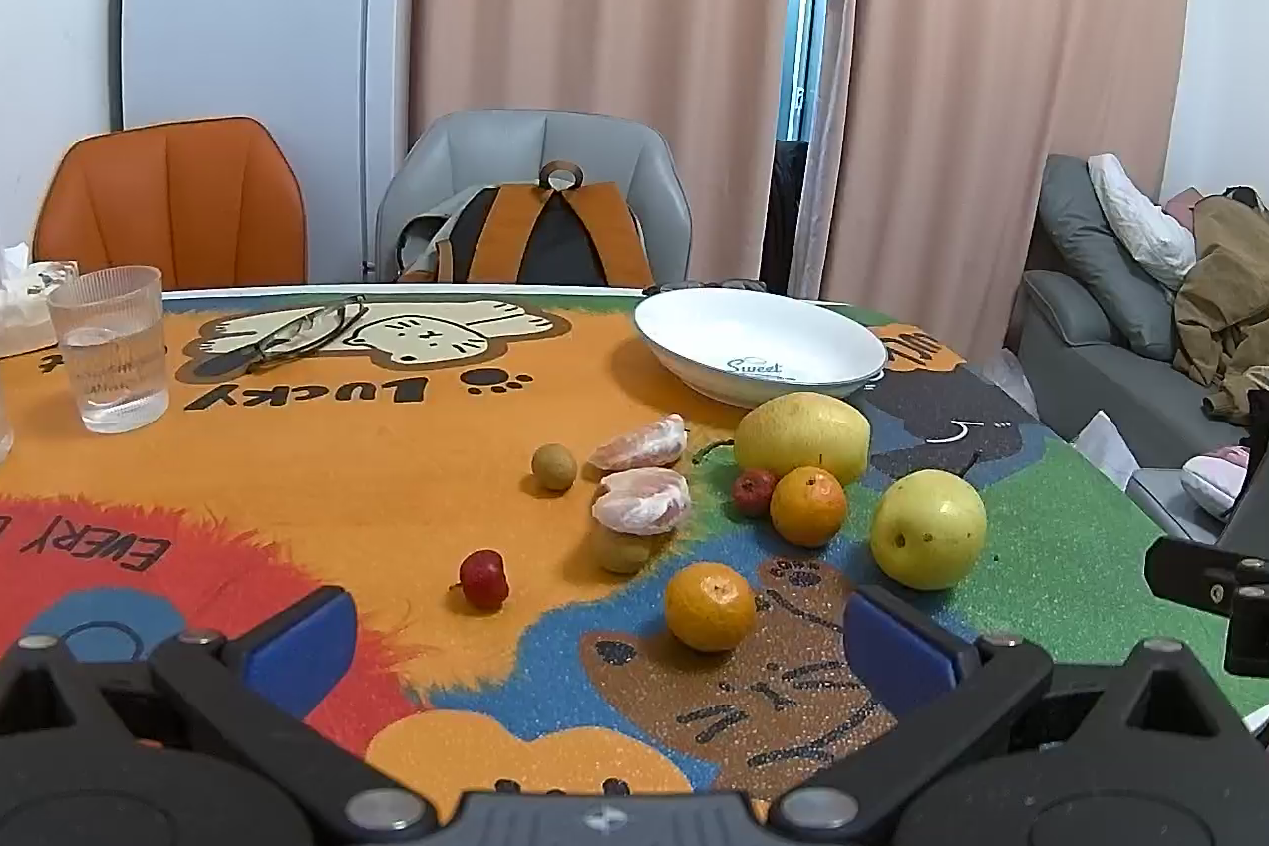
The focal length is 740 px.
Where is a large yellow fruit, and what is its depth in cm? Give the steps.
Position in the image: (791, 431)
Edge pixels: (736, 427), (868, 443)
Apparent size = sqrt((868 - 736)^2 + (443 - 427)^2) = 133 px
True size ≈ 7.7 cm
Depth = focal length * true size / apparent size = 740 * 7.7 / 133 = 42.8 cm
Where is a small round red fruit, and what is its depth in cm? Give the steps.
Position in the image: (480, 576)
Edge pixels: (476, 551), (489, 610)
Apparent size = sqrt((489 - 476)^2 + (610 - 551)^2) = 60 px
True size ≈ 2.8 cm
Depth = focal length * true size / apparent size = 740 * 2.8 / 60 = 34.5 cm
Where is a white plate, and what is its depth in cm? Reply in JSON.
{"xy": [747, 347], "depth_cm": 61.9}
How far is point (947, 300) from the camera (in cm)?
200.7
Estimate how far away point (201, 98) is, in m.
1.088
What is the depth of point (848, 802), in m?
0.061
